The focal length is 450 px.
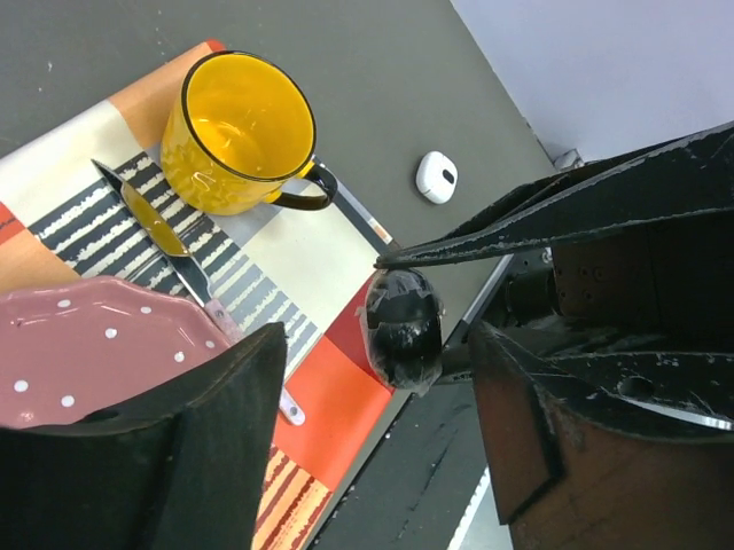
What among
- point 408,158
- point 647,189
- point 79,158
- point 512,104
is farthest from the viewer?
point 512,104

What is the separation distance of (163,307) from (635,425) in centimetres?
28.5

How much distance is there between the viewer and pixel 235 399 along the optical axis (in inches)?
3.93

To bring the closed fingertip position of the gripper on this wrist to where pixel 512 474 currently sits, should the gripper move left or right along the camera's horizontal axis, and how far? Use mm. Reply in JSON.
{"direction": "right", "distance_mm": 30}

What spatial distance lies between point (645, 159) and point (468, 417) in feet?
1.215

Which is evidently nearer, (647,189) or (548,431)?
(548,431)

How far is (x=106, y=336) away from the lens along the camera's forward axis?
27.6 centimetres

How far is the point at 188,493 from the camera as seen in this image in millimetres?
76

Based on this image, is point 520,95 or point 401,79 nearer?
point 401,79

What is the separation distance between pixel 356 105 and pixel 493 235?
1.144 feet

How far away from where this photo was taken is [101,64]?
1.043 ft

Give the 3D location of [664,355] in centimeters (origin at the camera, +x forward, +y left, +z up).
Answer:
(12.7, -8.4, -2.3)

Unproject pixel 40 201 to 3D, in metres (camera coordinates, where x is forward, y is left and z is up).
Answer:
(0.272, 0.204, 0.046)

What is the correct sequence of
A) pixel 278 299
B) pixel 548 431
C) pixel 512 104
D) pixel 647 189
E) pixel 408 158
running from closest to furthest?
pixel 548 431
pixel 647 189
pixel 278 299
pixel 408 158
pixel 512 104

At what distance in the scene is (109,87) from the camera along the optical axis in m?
0.318

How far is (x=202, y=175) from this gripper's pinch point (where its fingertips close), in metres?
0.193

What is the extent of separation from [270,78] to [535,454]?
0.296 meters

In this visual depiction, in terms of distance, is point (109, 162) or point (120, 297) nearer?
point (120, 297)

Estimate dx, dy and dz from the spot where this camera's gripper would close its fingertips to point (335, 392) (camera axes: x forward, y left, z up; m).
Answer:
(0.220, 0.032, -0.077)

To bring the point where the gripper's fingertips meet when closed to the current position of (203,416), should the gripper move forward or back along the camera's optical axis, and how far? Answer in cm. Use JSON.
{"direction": "back", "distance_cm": 6.7}

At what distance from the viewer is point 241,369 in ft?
0.343

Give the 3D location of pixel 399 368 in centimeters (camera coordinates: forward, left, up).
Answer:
(13.7, -0.8, -2.8)

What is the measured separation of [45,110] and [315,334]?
0.244m

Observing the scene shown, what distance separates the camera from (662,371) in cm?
12.8

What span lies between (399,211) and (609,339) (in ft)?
1.084

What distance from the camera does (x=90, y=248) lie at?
0.944 ft

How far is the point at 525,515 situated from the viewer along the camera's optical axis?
0.300ft
